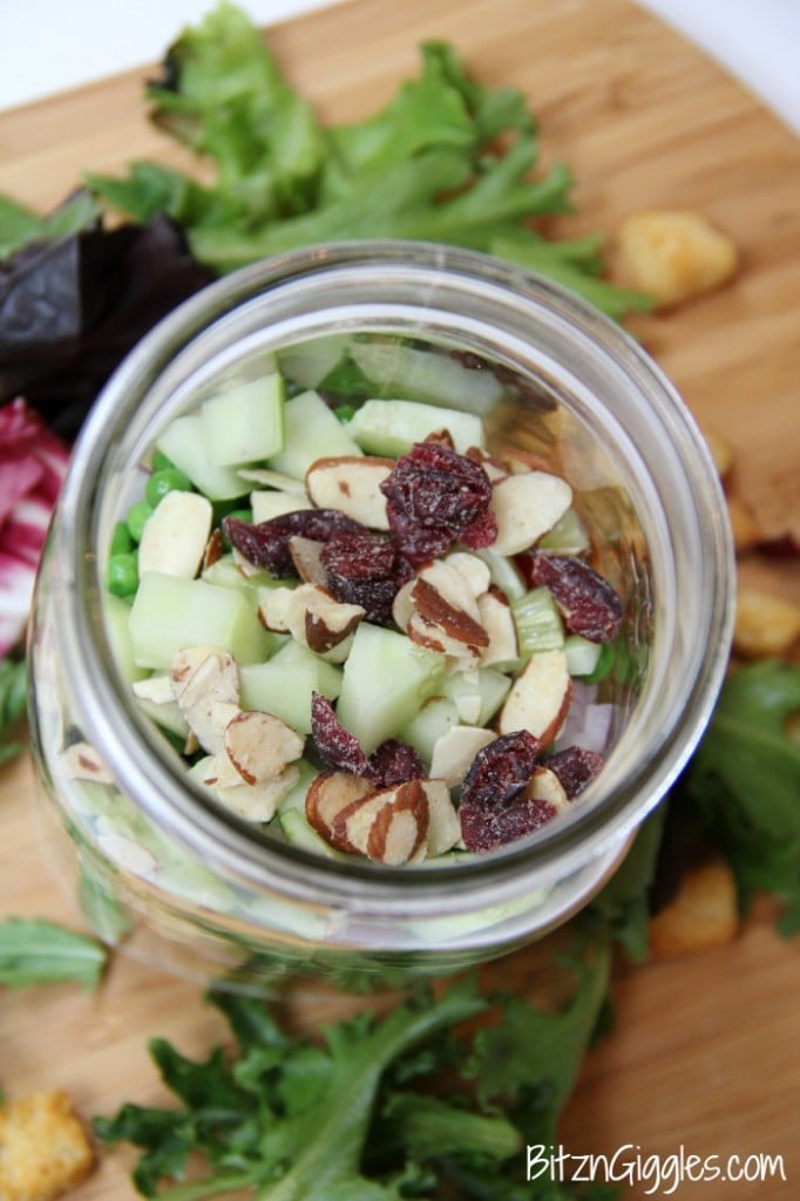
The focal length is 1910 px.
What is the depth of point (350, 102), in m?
0.34
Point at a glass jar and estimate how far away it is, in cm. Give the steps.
Position in the image: (529, 405)
Opposite edges: (156, 963), (589, 309)
Apparent size = √((589 - 156)² + (963 - 309)²) = 784 px
Real size ≈ 10.9 cm
Depth = focal length · real size / apparent size = 1910 · 10.9 / 784 = 26.6 cm
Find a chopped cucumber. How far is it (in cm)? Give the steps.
Position in the image: (427, 377)
Opposite edges: (350, 354), (501, 398)
Apparent size = √((501 - 350)² + (398 - 354)²) = 157 px
Real size ≈ 2.4 cm
Depth = focal length · real size / apparent size = 1910 · 2.4 / 157 = 29.2 cm
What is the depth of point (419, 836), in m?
0.25
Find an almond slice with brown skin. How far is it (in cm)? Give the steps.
Position in the image: (539, 698)
Opposite edges: (523, 730), (560, 651)
Apparent size = √((560 - 523)² + (730 - 651)²) = 87 px
Real size ≈ 1.2 cm
Depth = focal length · real size / apparent size = 1910 · 1.2 / 87 = 26.3 cm
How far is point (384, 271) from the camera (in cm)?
26.8
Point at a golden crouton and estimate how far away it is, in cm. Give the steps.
Position in the image: (672, 255)
Opposite edges: (616, 248), (737, 263)
Apparent size = √((737 - 616)² + (263 - 248)²) = 122 px
Real size ≈ 2.1 cm
Depth = focal length · real size / apparent size = 1910 · 2.1 / 122 = 32.9 cm
